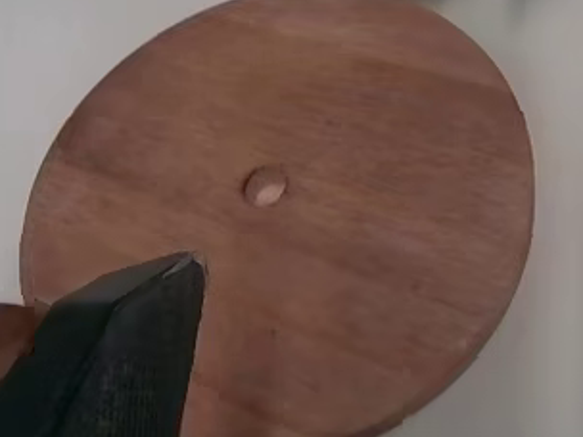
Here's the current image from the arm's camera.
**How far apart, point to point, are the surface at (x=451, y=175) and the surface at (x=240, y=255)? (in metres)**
0.06 metres

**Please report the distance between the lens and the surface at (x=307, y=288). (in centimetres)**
19 centimetres

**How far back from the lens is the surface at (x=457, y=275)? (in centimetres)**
18 centimetres

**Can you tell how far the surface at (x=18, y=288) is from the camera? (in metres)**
0.23 metres

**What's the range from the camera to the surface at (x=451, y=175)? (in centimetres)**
19 centimetres

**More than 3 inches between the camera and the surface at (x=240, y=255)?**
yes

